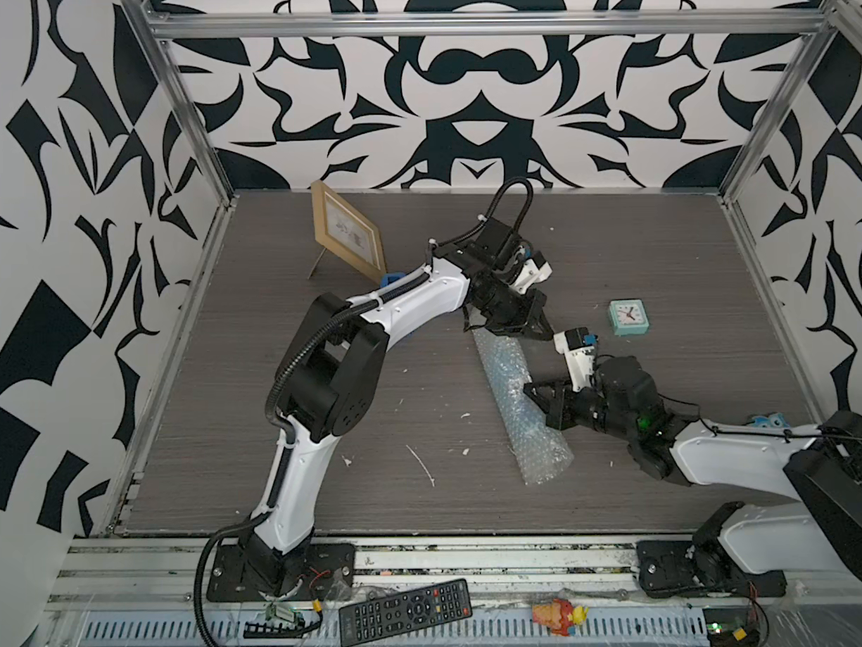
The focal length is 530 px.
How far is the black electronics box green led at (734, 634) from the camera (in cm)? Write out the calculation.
Physical size ≈ 7.0 cm
Edge pixels: (706, 634), (761, 634)
Size in pixels = 761 − 706 = 55 px
Depth = focal length × physical size ÷ size in pixels = 530 × 7.0 ÷ 55 = 67.5 cm
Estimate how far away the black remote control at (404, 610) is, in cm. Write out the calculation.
Physical size ≈ 17.7 cm
Edge pixels: (338, 627), (470, 594)
Size in pixels = √((470 − 338)² + (627 − 594)²) = 136 px
Depth = focal length × physical size ÷ size in pixels = 530 × 17.7 ÷ 136 = 69.0 cm
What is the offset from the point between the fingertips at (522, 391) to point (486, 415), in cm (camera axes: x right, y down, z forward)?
-5.6, 5.0, 3.2
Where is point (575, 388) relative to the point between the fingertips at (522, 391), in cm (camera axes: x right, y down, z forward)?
6.6, -2.7, -8.6
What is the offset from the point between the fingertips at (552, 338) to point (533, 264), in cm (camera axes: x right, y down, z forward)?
-3.4, -12.3, -1.7
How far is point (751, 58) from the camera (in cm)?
100.9
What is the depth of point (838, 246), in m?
0.937
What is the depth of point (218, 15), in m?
0.940
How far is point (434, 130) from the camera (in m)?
1.136
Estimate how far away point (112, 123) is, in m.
0.882
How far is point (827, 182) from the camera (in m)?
0.964
